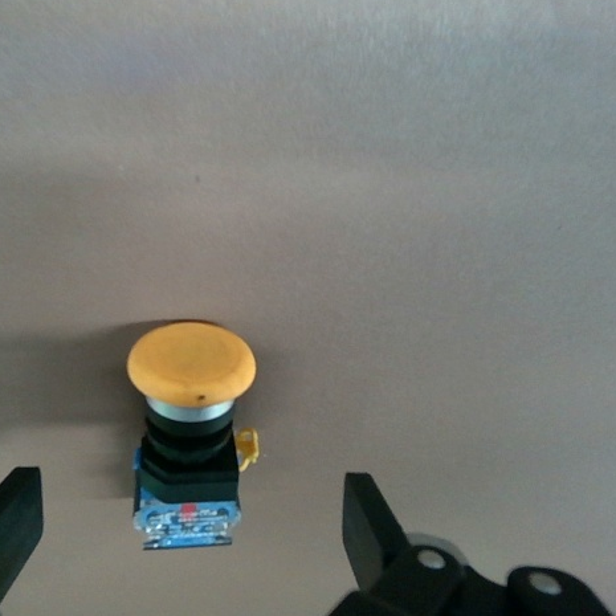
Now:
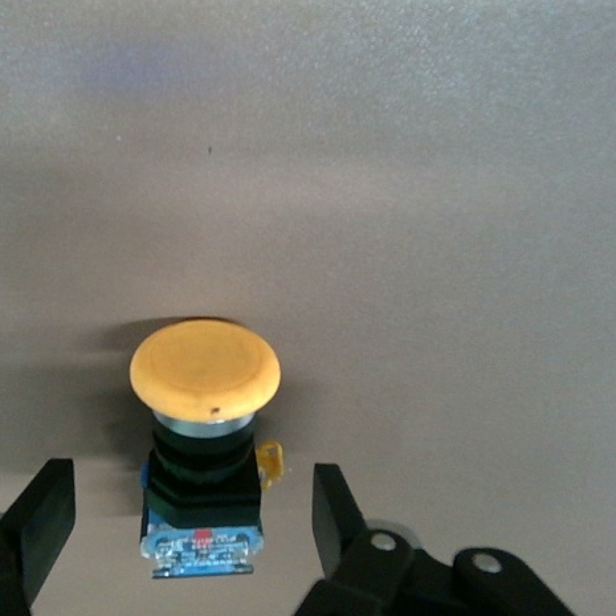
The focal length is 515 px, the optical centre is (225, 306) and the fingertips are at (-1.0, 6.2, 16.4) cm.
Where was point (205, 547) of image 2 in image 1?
[190, 520]
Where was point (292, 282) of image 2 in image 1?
[269, 289]
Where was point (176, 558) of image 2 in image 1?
[165, 530]
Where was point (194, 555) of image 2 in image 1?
[180, 528]
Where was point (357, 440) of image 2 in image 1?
[322, 426]
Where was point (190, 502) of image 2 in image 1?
[177, 479]
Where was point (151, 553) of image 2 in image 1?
[143, 526]
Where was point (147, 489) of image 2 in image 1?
[140, 469]
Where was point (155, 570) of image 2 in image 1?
[146, 542]
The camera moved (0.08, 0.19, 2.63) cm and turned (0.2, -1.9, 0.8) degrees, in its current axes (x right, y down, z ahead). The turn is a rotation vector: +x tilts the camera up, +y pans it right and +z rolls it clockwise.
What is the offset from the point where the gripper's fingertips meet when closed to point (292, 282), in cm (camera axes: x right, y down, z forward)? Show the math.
Same point in image 1: (269, 289)
Lens distortion: small
With the camera's turn undone = (269, 289) rotated by (-0.2, 1.9, -0.8) degrees = (286, 290)
Shift in y = 290 − 282 = 8 px, too small to triangulate
Depth ≈ 14.7 cm
Right of the camera = (x − centre x) × depth / focal length = (292 − 225) × 14.7 / 515 = 1.9 cm
Down from the camera = (y − centre y) × depth / focal length = (282 − 306) × 14.7 / 515 = -0.7 cm
From the fingertips = (right, down, depth) − fingertips = (1.9, -0.7, 14.7) − (-1.0, 6.2, 16.4) = (2.9, -6.9, -1.7) cm
Would the fingertips close on that exact spot? no
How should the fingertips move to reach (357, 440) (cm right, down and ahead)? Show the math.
Same point in image 1: (322, 426)
Lens distortion: small
With the camera's turn undone = (322, 426) rotated by (-0.2, 1.9, -0.8) degrees = (342, 427)
Shift in x = 342 − 357 = -15 px
Pixels from centre = 342 − 225 = 117 px
Depth = (focal length × move right − pixels from centre × move ahead) / shift = (515 × 0.08 − 117 × 2.63) / (-15) = (41.2 − 307.71) / (-15) = -266.51 / (-15) = 17.8 cm
Right of the camera = (x − centre x) × depth / focal length = (357 − 225) × 17.8 / 515 = 4.6 cm
Down from the camera = (y − centre y) × depth / focal length = (440 − 306) × 17.8 / 515 = 4.6 cm
From the fingertips = (right, down, depth) − fingertips = (4.6, 4.6, 17.8) − (-1.0, 6.2, 16.4) = (5.6, -1.6, 1.4) cm
Would the fingertips close on that exact spot? no
